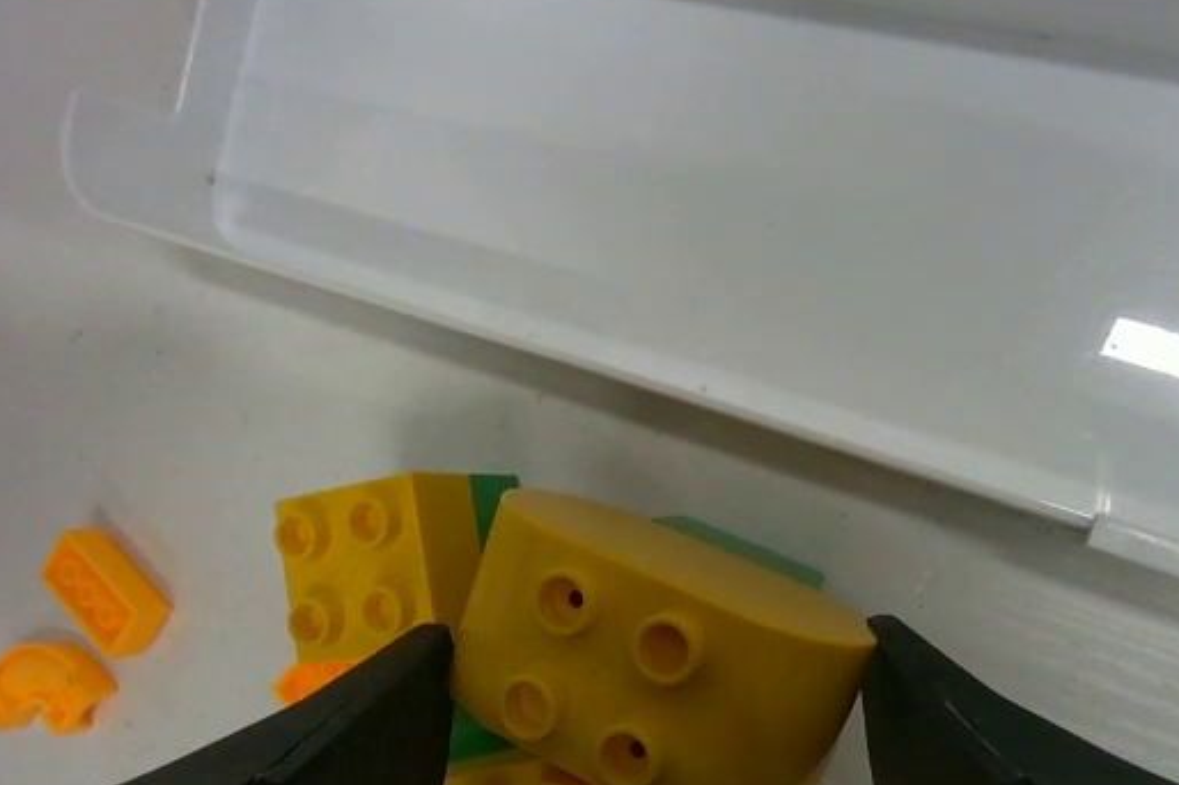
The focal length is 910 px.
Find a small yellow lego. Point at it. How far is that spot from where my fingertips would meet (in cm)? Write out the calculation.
Where the fingertips would meet: pixel (660, 640), depth ≈ 14.9 cm
Small yellow lego: pixel (680, 675), depth ≈ 12.0 cm
Ahead = object depth − fingertip depth = 12.0 − 14.9 = -2.9 cm
Right of the fingertips ≈ 0.4 cm
Down from the fingertips ≈ 0.1 cm
Distance = √(ahead² + right² + down²) = √((-2.9)² + 0.4² + 0.1²) = 2.9 cm
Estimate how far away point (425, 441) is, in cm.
20.1
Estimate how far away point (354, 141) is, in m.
0.203
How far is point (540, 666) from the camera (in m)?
0.130
